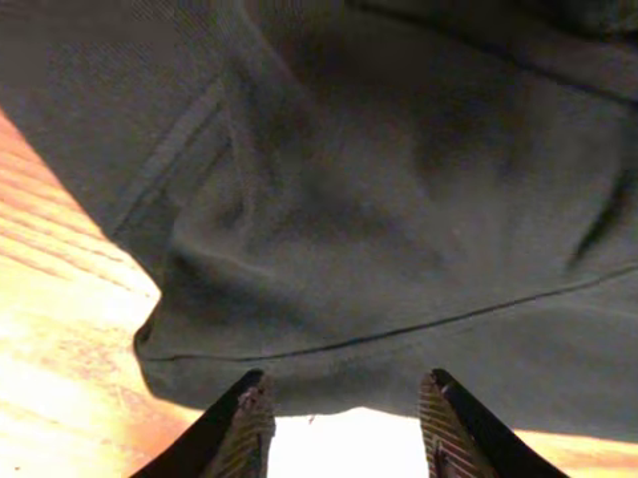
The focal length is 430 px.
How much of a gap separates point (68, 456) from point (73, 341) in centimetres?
6.3

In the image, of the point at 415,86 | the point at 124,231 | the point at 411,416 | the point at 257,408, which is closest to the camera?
the point at 257,408

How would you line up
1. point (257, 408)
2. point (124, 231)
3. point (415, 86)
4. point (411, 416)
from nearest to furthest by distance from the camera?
point (257, 408), point (415, 86), point (124, 231), point (411, 416)

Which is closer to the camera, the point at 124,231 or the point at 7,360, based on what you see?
the point at 124,231

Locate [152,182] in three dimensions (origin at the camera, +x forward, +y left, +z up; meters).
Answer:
(0.167, 0.063, 0.021)

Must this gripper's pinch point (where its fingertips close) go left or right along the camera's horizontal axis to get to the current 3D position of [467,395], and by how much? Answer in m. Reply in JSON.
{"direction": "right", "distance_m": 0.022}

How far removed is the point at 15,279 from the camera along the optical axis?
0.182 metres

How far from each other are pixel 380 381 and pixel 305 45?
14.0 cm

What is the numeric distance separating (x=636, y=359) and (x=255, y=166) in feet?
0.604

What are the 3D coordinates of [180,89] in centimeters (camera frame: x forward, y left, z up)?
(15.6, 4.9, 5.3)

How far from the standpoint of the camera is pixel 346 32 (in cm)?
14.7

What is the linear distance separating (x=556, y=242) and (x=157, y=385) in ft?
0.593

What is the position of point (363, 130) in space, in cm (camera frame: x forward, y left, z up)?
(15.7, -1.6, 4.0)

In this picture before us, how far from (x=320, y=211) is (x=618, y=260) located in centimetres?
12.3

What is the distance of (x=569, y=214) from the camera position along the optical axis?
163mm

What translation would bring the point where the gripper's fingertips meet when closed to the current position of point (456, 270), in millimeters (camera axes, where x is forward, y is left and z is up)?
(77, -51, 21)

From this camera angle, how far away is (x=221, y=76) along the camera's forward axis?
0.505 ft

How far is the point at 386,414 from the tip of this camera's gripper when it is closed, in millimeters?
113

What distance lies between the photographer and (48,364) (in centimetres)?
19.4

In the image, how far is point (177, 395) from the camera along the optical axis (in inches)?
7.74

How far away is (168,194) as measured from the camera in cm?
16.8

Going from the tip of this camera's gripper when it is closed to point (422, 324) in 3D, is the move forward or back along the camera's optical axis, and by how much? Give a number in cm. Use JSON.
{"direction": "forward", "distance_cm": 8.5}

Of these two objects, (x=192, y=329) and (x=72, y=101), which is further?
(x=192, y=329)

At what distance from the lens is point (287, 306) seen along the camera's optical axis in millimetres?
180

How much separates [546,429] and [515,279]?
8.1 cm

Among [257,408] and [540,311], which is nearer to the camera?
[257,408]

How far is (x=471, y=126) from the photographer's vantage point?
0.155 metres
